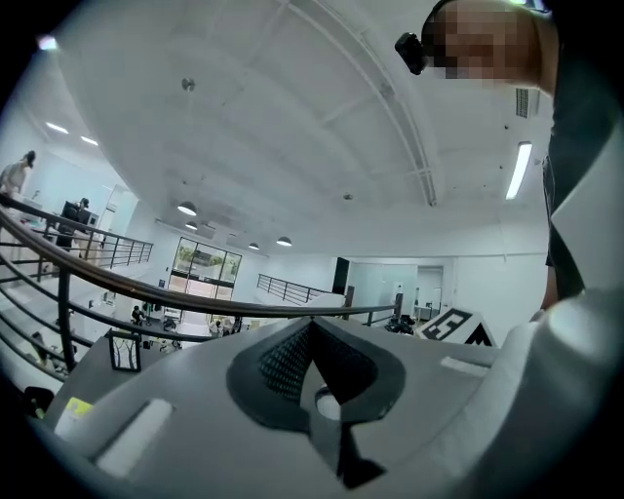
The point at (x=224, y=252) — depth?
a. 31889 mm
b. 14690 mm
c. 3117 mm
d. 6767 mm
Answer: d
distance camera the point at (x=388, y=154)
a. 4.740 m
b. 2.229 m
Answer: b
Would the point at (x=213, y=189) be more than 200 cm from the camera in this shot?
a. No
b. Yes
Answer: b
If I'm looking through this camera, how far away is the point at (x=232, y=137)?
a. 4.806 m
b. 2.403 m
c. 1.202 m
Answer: b
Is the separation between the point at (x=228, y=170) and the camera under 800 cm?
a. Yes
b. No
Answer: a
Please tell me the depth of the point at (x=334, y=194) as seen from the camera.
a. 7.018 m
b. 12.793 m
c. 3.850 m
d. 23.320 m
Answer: c
